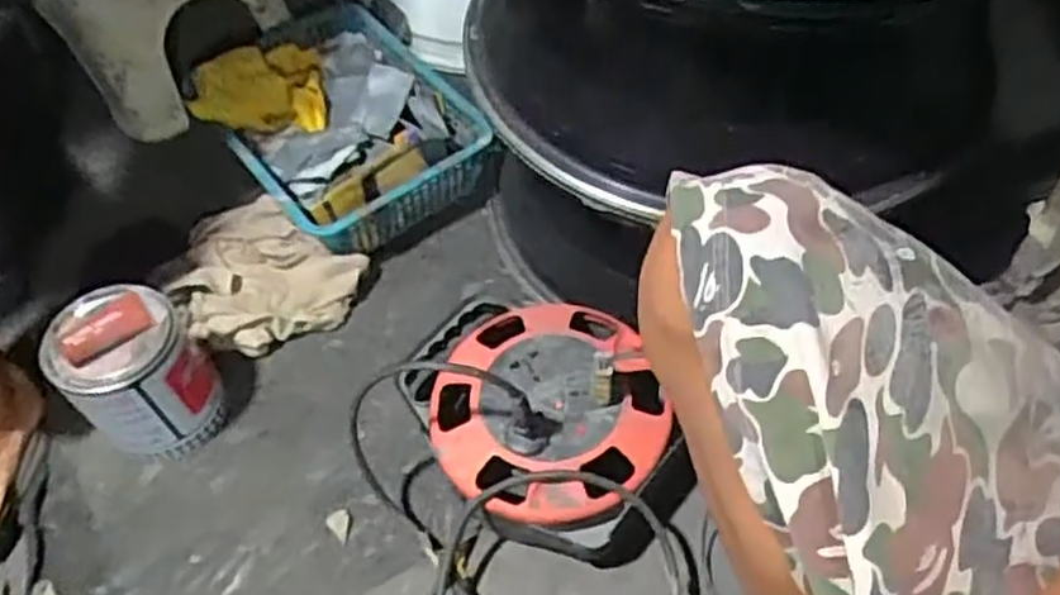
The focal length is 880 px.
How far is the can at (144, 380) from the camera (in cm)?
75.5
